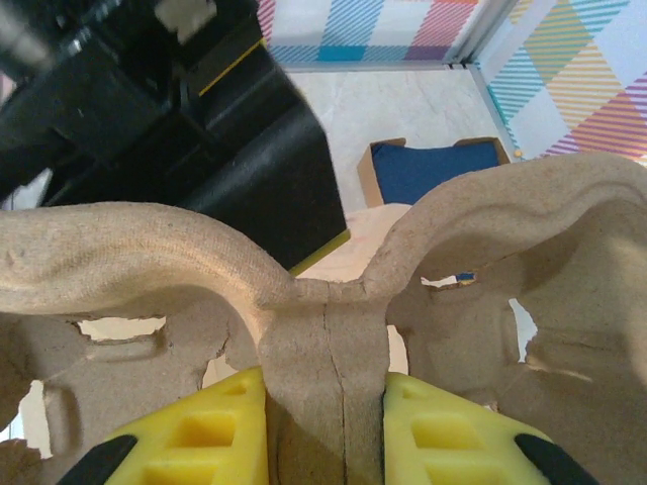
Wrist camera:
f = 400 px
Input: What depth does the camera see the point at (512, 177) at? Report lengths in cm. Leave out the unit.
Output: 8.4
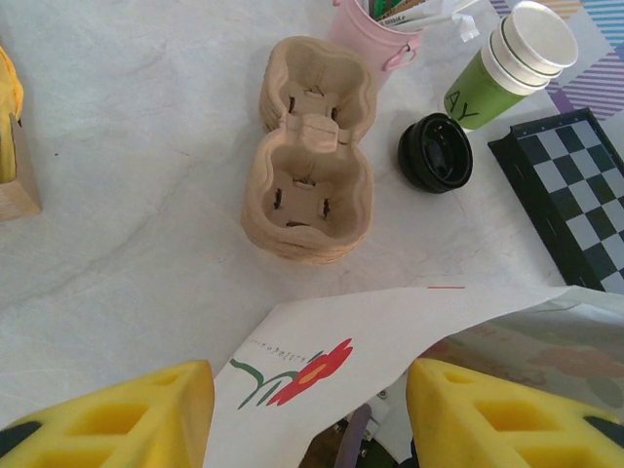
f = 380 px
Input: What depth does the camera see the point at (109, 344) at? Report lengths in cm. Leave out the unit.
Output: 30.4
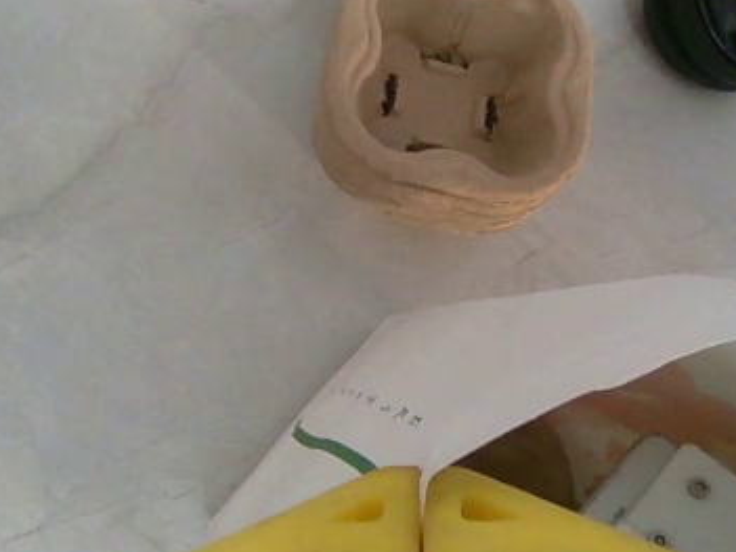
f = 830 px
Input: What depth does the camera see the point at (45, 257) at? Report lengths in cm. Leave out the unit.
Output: 34.2
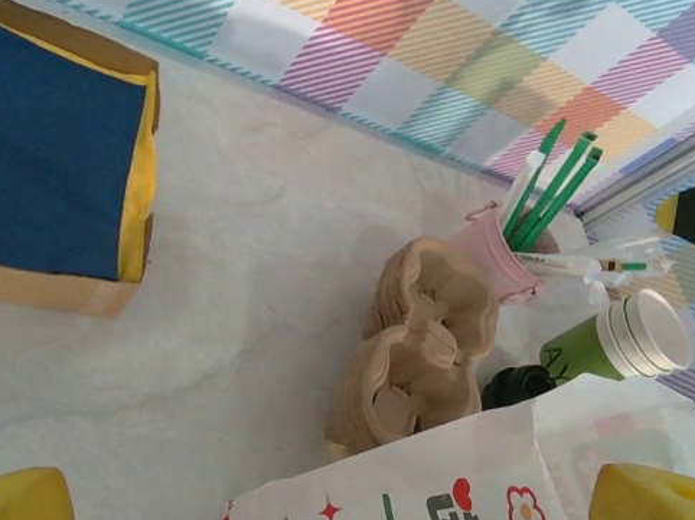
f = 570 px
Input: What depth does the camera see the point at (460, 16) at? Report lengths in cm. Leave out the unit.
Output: 60.9
